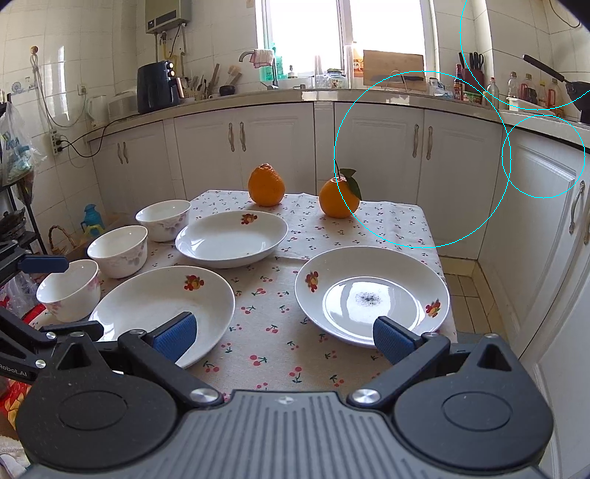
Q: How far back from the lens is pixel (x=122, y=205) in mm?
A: Pixel (x=122, y=205) sits about 1680 millimetres away.
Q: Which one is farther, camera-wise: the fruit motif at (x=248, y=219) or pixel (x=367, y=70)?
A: Pixel (x=367, y=70) is more distant.
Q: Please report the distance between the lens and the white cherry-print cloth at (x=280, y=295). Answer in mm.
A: Its depth is about 344 millimetres.
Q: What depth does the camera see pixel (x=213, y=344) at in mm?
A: Approximately 232 millimetres.
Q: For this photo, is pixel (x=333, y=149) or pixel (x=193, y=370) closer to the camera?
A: Pixel (x=193, y=370), I think.
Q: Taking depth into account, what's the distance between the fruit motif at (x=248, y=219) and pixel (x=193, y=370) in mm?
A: My estimate is 320 millimetres.
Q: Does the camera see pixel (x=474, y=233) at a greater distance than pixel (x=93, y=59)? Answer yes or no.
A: no
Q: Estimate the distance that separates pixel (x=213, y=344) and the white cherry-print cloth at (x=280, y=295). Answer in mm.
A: About 130 millimetres apart.
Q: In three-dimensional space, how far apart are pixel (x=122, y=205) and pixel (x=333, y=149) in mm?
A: I get 1472 millimetres.
